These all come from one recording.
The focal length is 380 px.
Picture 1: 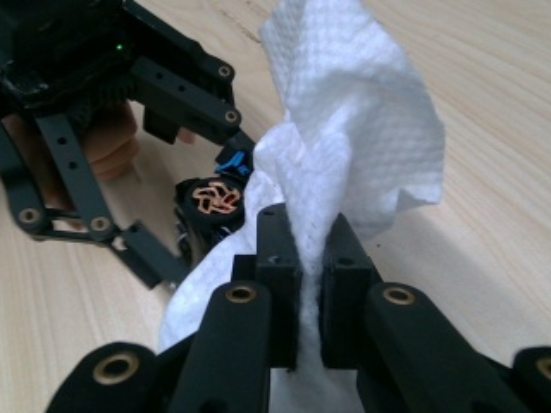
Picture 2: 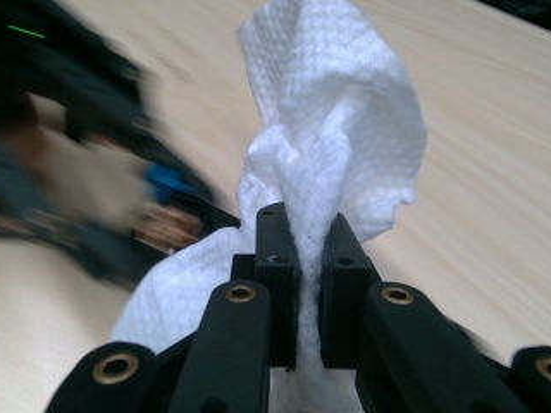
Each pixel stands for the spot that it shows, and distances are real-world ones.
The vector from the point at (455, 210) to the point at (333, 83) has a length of 15.9 cm.
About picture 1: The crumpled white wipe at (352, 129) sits 9.2 cm from the camera.
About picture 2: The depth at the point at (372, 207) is 11.8 cm.
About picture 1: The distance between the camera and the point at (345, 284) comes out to 7.3 cm.
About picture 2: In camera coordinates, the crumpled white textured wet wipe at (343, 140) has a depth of 9.2 cm.
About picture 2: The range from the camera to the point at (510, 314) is 18.2 cm.
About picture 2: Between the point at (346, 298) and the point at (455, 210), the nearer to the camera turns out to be the point at (346, 298).
